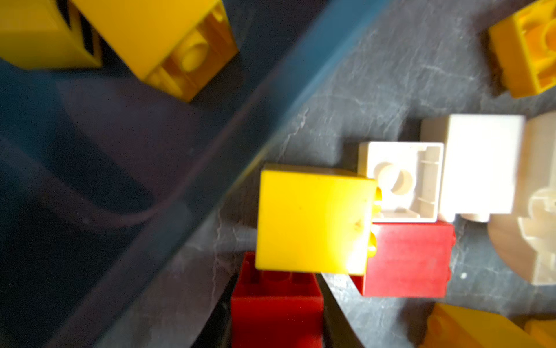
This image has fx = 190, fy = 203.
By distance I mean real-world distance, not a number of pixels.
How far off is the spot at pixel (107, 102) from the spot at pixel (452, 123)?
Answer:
14.5cm.
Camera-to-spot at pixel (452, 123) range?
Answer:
7.8cm.
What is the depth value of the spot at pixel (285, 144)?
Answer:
9.3cm.
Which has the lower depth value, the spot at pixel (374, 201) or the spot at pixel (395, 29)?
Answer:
The spot at pixel (374, 201).
